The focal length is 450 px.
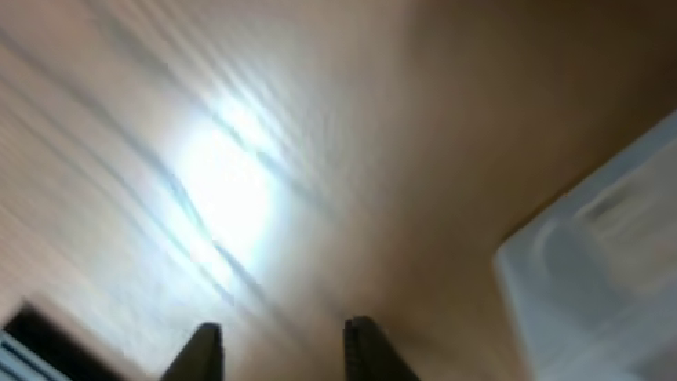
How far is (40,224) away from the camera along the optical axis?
0.246 meters

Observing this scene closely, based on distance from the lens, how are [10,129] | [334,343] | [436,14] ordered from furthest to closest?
[334,343] → [10,129] → [436,14]

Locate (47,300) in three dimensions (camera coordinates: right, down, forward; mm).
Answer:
(-185, 70, 272)

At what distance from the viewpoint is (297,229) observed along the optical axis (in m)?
0.239

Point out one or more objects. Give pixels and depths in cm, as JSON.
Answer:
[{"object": "grey grille", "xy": [11, 373], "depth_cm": 27.9}]

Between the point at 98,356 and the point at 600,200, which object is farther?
the point at 98,356

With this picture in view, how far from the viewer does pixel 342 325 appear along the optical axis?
26.6 centimetres

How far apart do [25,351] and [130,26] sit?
0.727 feet

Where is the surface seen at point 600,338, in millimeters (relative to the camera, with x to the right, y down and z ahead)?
(145, 82, 260)

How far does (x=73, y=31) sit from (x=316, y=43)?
4.50 inches

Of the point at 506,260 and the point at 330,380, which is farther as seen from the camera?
the point at 330,380

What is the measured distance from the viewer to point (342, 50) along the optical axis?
19.8 centimetres

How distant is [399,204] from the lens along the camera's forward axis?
230 millimetres

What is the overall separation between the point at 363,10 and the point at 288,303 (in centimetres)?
16.4

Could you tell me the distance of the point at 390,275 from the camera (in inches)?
9.81

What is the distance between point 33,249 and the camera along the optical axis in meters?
0.255

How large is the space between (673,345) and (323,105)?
0.763 ft

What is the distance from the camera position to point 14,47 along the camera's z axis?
0.202 meters
